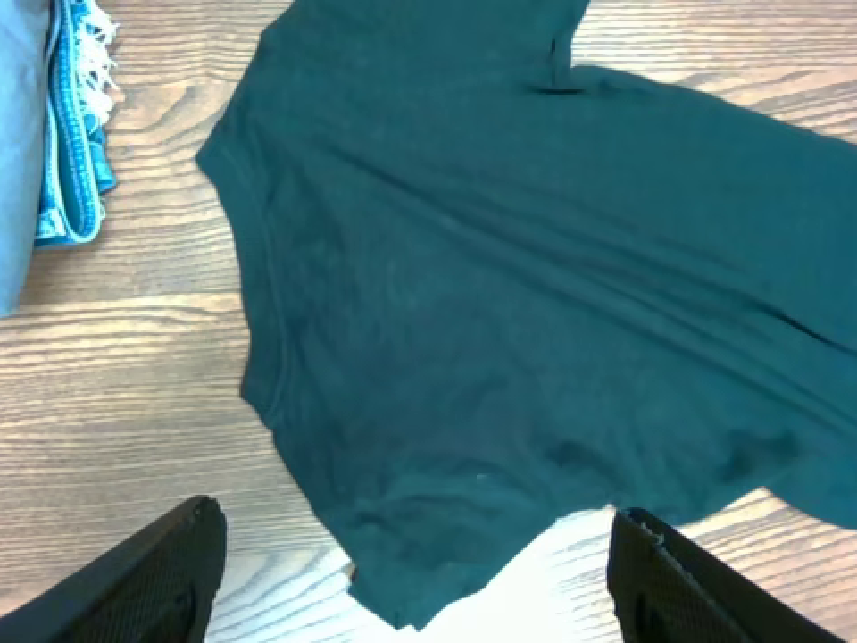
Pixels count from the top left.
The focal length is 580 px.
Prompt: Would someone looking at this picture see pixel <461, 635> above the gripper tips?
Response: no

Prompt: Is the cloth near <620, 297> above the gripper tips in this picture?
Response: yes

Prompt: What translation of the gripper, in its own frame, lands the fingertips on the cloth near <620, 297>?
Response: right 12.9 centimeters; down 7.9 centimeters; forward 27.6 centimeters

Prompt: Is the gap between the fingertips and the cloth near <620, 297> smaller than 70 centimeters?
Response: yes

